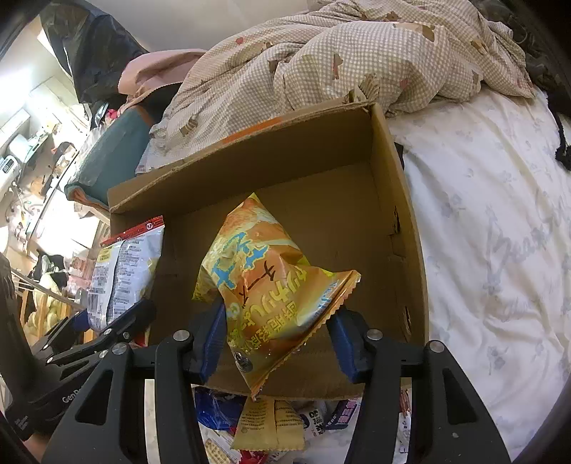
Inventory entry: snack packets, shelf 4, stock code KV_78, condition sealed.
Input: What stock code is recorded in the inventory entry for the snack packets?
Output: The recorded stock code is KV_78.
Input: Report the depth value at pixel x=287, y=270. Report lengths in cm.
Output: 9.8
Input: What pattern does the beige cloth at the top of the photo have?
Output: The beige cloth has a small checked pattern.
Input: Is pixel x=360, y=103 nearer to the camera than pixel x=204, y=167, or the other way round?
Output: pixel x=360, y=103
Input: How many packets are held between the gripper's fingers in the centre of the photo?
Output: One packet
Input: Which is farther from the spot the photo was taken from, the cardboard box at pixel x=399, y=199 or the yellow packet at pixel x=270, y=286?
Output: cardboard box
Input: Estimate the distance from the camera to pixel x=241, y=235. Report lengths in cm.
Output: 11.9
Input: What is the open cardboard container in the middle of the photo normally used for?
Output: Storing or shipping items
